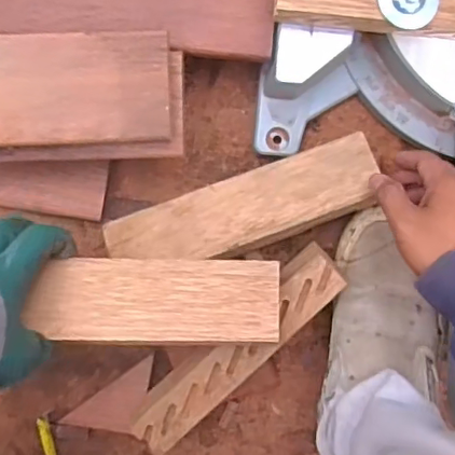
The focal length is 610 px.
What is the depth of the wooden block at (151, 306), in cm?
47.0
